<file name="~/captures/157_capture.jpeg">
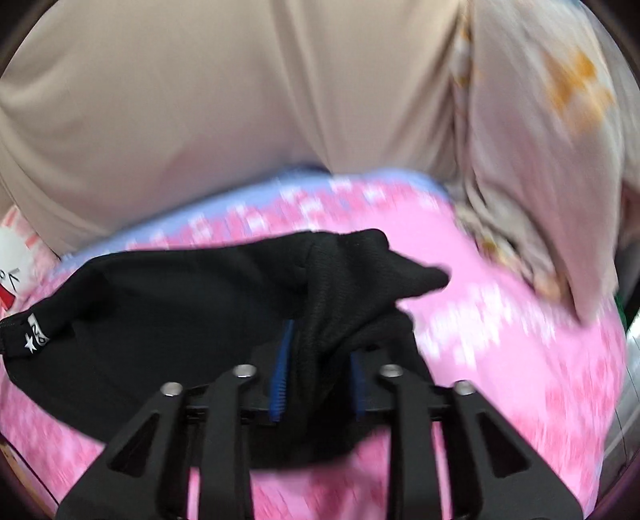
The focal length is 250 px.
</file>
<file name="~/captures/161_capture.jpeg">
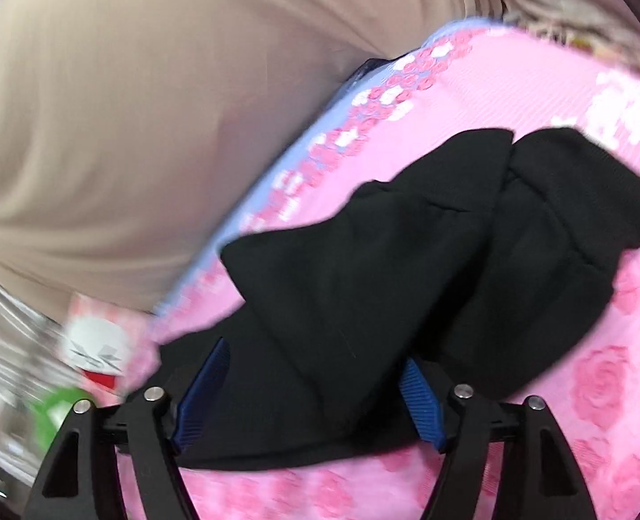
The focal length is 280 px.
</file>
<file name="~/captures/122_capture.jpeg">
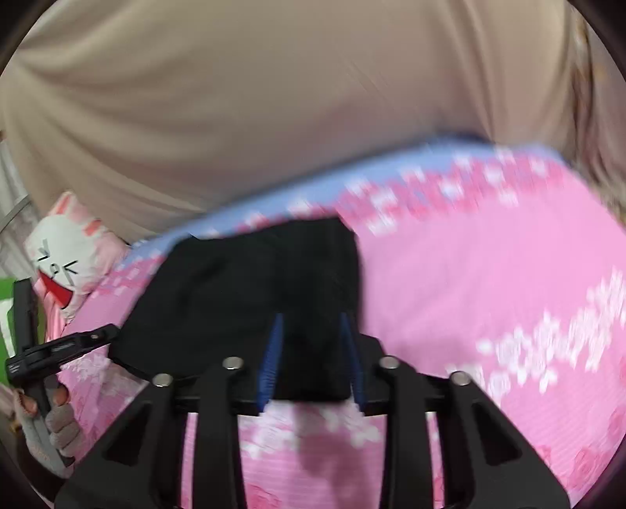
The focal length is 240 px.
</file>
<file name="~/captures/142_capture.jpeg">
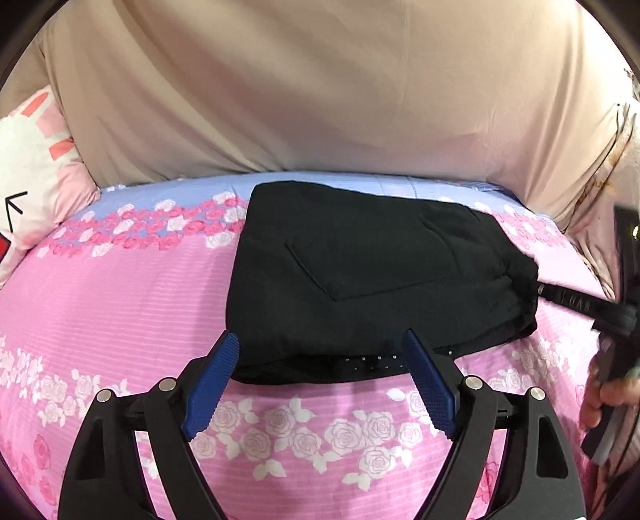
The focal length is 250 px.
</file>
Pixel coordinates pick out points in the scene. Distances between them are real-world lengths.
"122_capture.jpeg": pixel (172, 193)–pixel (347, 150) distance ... 39 cm.
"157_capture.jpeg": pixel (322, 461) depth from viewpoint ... 12 cm.
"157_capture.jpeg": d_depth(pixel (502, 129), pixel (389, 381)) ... 15 cm.
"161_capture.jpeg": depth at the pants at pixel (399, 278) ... 12 cm.
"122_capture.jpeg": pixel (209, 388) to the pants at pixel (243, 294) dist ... 12 cm.
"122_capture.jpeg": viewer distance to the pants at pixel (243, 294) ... 18 cm.
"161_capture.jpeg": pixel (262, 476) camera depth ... 14 cm.
